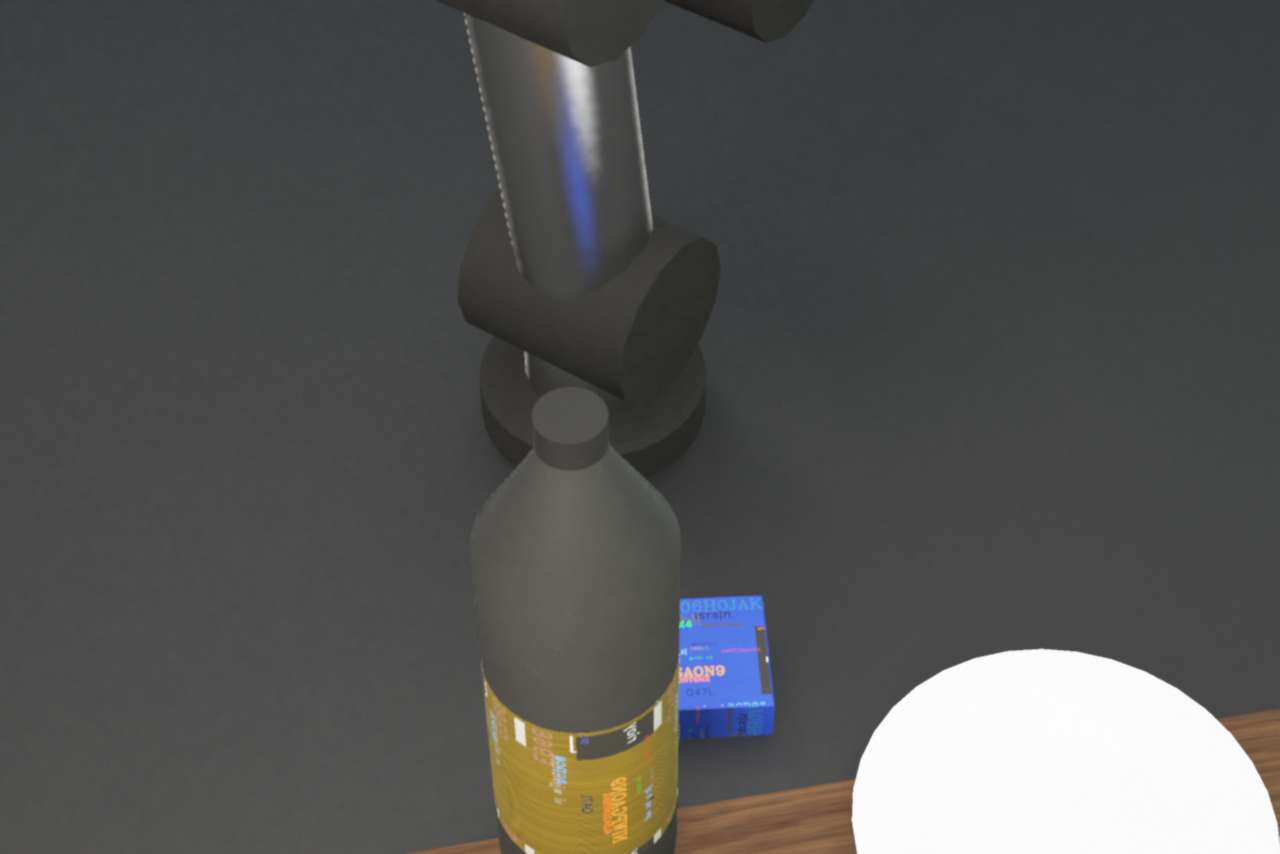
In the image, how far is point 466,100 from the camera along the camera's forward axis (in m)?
1.474

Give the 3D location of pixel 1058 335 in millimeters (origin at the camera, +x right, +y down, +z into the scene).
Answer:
(250, -55, 1329)

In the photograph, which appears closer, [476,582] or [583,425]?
[583,425]

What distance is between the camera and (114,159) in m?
1.437

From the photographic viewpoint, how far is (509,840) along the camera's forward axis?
41.70 inches

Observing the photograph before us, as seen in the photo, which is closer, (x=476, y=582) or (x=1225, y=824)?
(x=476, y=582)

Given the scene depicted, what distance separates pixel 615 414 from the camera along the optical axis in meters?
1.241

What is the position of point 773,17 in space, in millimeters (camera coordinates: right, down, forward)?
(75, -230, 1249)

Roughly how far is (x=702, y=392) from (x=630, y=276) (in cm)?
12.3

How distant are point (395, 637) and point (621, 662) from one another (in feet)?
0.938

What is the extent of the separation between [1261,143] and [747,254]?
13.82 inches

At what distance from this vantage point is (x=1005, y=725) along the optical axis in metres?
1.136

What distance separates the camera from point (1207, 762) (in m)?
1.114

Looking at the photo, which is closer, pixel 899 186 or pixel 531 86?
pixel 531 86

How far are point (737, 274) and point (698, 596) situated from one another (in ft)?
0.815

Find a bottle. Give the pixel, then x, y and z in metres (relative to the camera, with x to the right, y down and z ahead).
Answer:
(579, 642), at (-0.025, 0.088, 0.908)

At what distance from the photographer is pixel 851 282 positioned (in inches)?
53.51

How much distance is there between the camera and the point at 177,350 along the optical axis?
1324 mm
